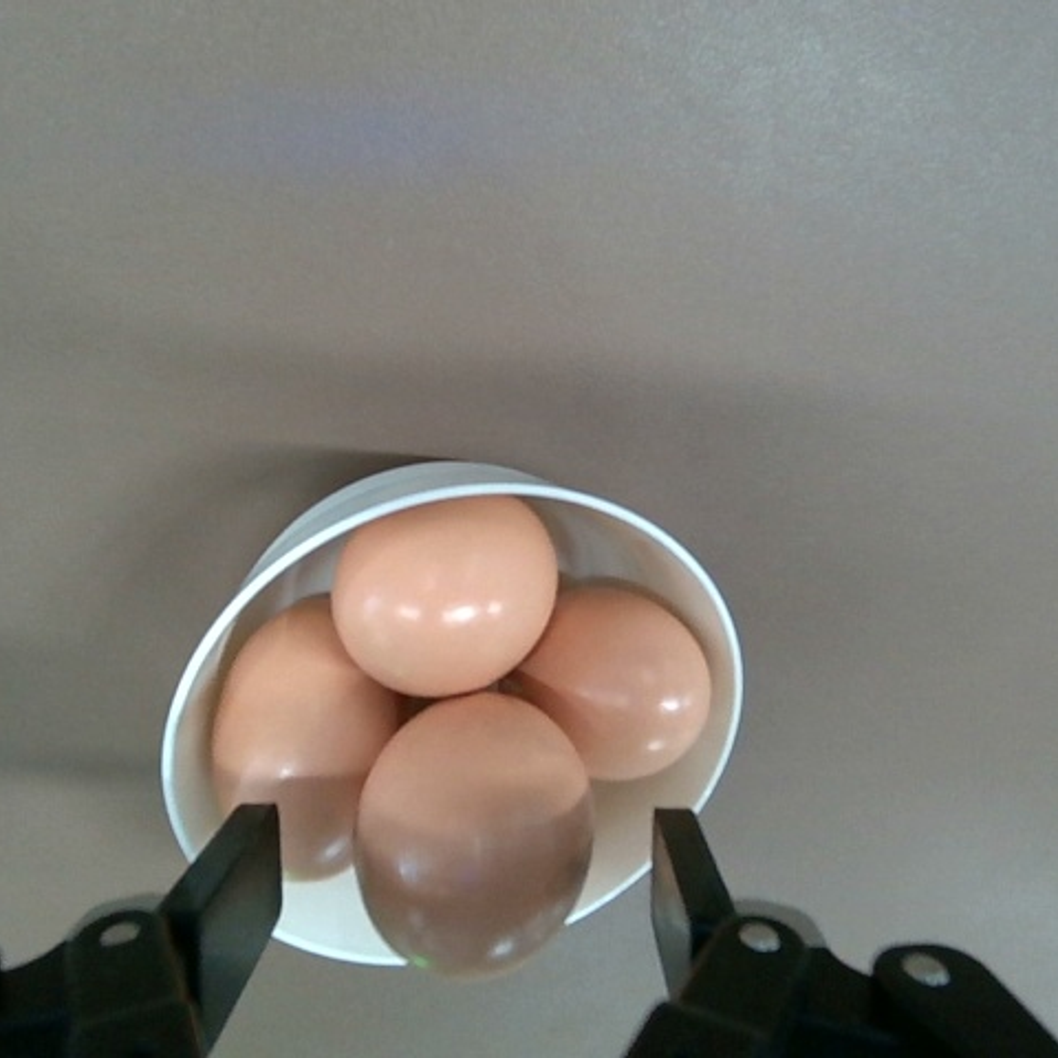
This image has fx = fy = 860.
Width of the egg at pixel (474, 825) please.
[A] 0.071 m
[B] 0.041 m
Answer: B
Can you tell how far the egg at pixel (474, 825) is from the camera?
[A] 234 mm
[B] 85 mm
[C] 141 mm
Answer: C
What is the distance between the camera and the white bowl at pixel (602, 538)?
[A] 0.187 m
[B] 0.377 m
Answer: A
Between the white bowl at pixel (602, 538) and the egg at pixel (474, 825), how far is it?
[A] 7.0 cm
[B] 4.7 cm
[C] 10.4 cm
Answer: A
